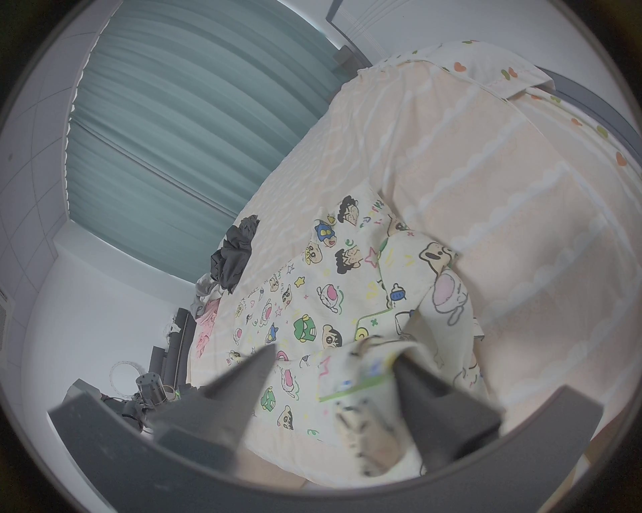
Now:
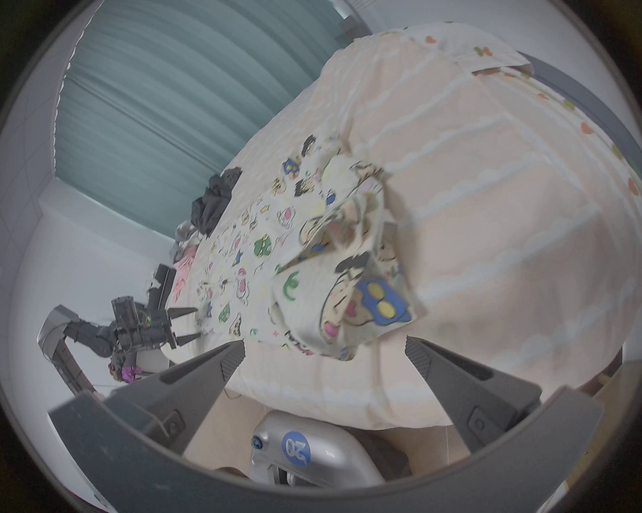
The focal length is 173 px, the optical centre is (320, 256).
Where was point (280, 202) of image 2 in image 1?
[317, 275]
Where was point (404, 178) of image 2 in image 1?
[477, 260]
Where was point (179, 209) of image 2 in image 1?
[194, 253]
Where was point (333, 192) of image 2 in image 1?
[401, 288]
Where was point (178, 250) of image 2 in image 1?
[199, 306]
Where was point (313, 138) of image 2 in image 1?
[352, 200]
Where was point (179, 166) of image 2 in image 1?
[193, 212]
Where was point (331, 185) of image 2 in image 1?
[396, 278]
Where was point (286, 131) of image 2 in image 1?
[301, 177]
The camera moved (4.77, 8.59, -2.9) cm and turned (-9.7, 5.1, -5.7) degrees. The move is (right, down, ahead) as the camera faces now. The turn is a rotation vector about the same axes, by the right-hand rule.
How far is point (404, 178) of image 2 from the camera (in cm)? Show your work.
Same point in image 1: (477, 260)
Lens distortion: too large to triangulate
Depth ~ 18.0 cm
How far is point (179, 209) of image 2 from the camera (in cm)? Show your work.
Same point in image 1: (194, 253)
Lens distortion: too large to triangulate
Depth ~ 177.8 cm
